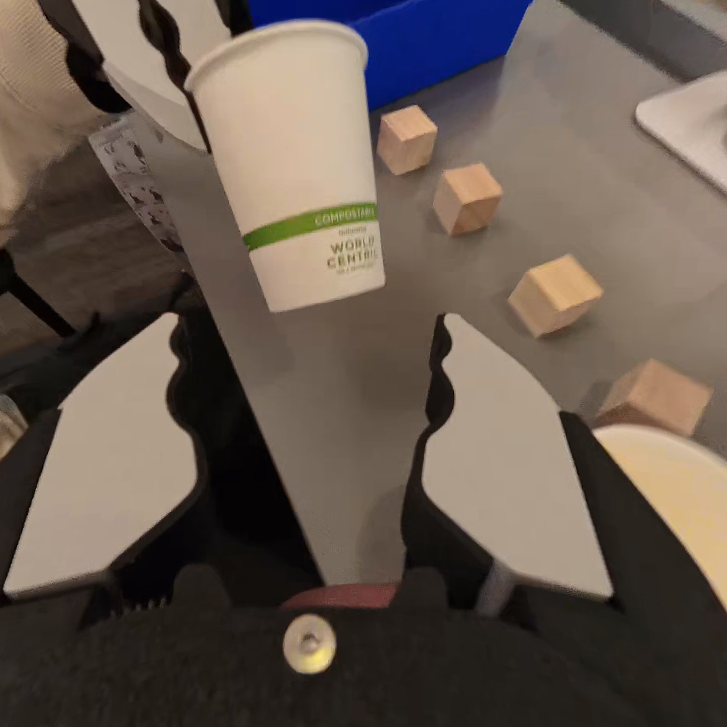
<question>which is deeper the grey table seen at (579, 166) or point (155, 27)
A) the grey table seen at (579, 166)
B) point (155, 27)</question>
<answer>A</answer>
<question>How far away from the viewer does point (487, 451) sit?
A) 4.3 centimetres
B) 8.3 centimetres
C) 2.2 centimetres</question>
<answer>B</answer>
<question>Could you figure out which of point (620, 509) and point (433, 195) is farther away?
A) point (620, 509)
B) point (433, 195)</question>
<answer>B</answer>
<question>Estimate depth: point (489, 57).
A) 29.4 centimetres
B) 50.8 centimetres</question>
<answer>B</answer>
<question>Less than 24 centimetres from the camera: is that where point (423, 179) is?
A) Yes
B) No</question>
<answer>B</answer>
